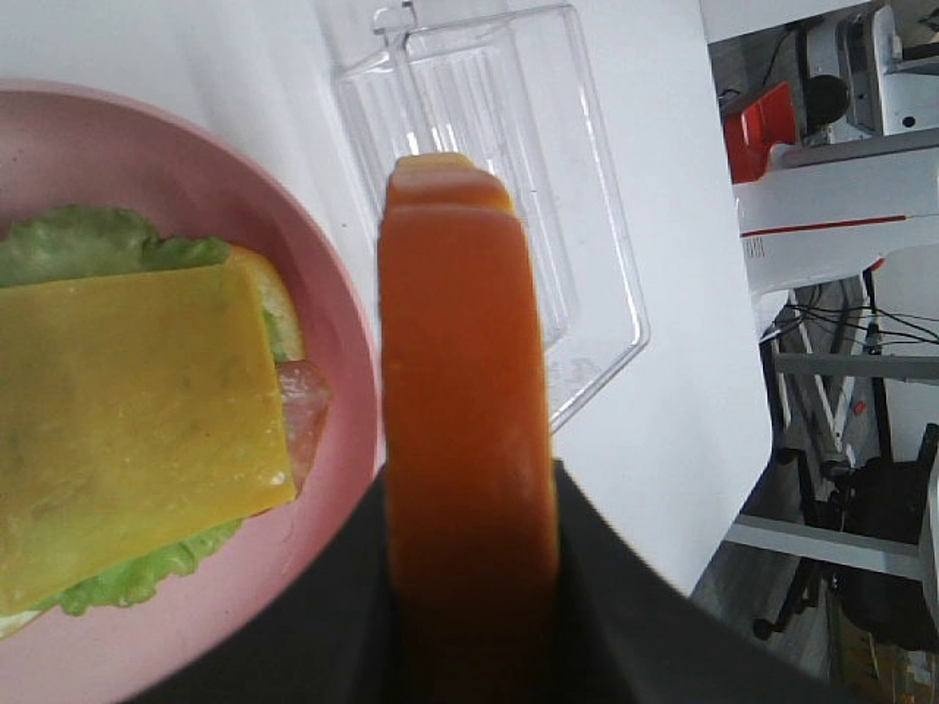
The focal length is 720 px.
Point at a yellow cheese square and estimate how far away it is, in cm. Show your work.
Location: (141, 417)
Edges: (117, 276), (147, 550)
Span in the image = sqrt((147 - 117)^2 + (550 - 276)^2) = 276 px
True span ≈ 7.9 cm
Distance from the camera = focal length * true span / span in the image = 720 * 7.9 / 276 = 20.6 cm
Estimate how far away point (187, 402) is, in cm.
21.8
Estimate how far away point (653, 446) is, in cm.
52.1
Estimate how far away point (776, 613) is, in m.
2.907
